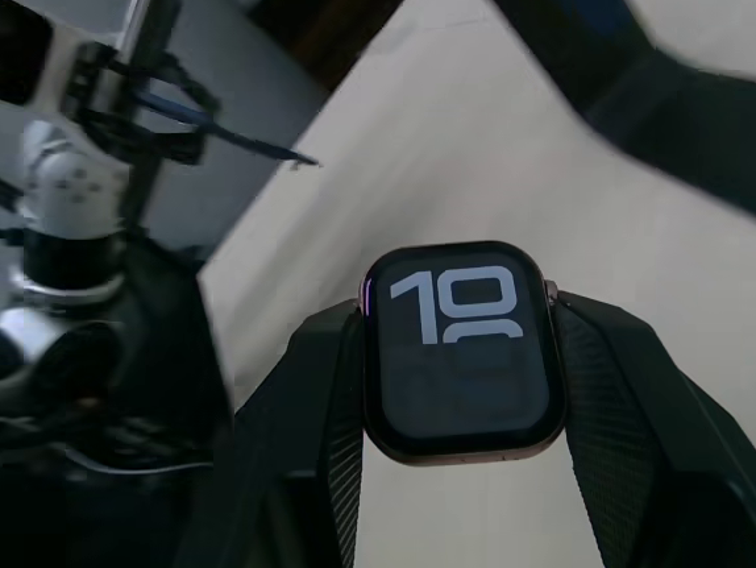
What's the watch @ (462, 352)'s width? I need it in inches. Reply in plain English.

Side to side, the width of the watch @ (462, 352) is about 1.3 inches.

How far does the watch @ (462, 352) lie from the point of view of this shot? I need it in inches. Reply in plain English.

In this image, the depth of the watch @ (462, 352) is roughly 3.4 inches.

